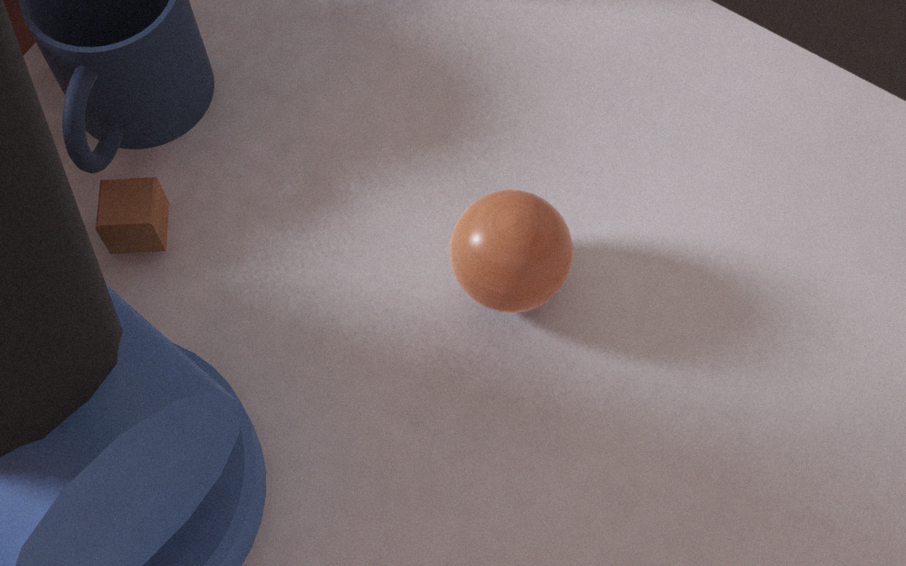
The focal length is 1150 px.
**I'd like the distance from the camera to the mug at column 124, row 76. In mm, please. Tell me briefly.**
About 536 millimetres from the camera.

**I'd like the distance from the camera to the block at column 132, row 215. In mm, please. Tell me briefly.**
About 541 millimetres from the camera.

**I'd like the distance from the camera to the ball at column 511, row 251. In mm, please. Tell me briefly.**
About 499 millimetres from the camera.

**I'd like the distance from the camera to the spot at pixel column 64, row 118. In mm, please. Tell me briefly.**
About 519 millimetres from the camera.

